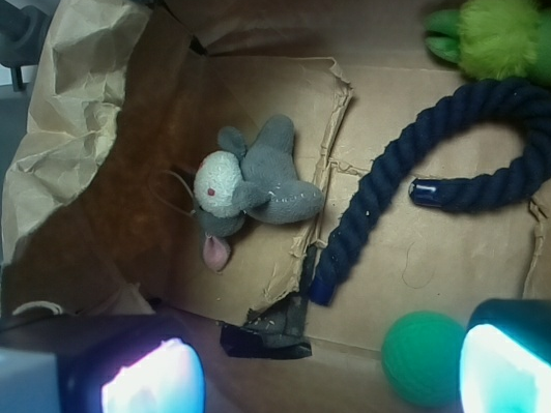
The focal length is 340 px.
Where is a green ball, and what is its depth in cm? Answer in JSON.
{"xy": [423, 357], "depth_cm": 14.3}
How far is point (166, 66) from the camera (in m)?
0.174
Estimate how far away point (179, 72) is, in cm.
19.0
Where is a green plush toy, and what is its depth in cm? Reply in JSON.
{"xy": [514, 34], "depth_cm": 14.8}
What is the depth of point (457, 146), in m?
0.177
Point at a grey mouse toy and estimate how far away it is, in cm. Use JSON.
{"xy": [249, 185], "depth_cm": 15.2}
